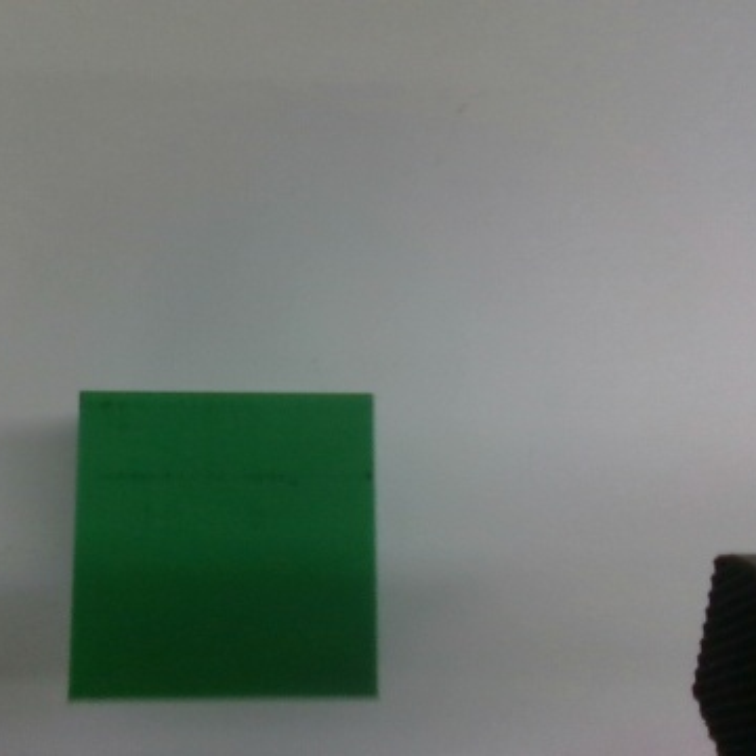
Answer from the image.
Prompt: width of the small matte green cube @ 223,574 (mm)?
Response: approximately 45 mm

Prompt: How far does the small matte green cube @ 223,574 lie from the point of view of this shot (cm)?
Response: approximately 14.3 cm

